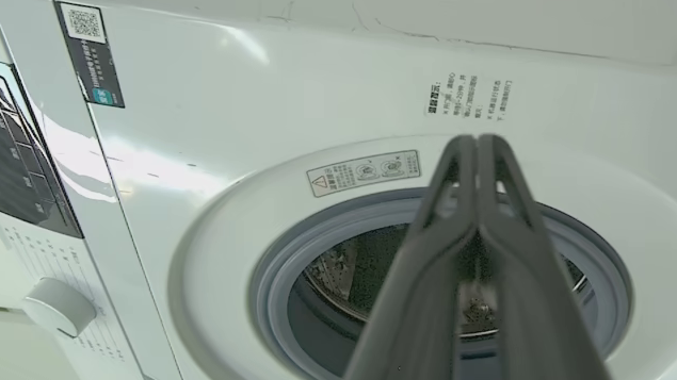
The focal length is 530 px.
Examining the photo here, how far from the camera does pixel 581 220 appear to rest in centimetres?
37.9

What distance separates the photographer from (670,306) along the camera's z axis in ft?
1.429

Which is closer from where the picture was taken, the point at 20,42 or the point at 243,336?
the point at 20,42

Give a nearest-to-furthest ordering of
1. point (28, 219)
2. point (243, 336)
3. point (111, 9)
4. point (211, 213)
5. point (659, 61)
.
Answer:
point (659, 61) → point (111, 9) → point (211, 213) → point (28, 219) → point (243, 336)

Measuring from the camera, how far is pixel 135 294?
19.49 inches

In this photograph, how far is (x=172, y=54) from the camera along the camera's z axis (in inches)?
12.42

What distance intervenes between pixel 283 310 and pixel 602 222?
286 millimetres

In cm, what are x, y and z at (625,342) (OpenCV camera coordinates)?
(27.3, 15.1, 48.2)

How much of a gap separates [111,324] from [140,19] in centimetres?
32.5

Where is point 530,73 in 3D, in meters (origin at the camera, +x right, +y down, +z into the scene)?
(0.106, -0.065, 0.278)

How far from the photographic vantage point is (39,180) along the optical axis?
1.398ft

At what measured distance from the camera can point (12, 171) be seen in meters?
0.431

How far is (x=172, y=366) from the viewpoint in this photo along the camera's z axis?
0.572m

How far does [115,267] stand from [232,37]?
0.822ft

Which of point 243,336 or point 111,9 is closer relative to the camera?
point 111,9

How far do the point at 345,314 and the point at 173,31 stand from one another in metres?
0.415

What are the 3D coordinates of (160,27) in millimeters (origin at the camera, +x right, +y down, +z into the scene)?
(-94, -88, 305)

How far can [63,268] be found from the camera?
1.644 feet

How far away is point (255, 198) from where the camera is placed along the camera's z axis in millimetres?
411

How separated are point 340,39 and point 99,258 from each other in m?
0.287

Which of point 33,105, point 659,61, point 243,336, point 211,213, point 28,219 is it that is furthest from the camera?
point 243,336

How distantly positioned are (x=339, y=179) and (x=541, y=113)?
0.502 feet

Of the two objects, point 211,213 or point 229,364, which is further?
point 229,364
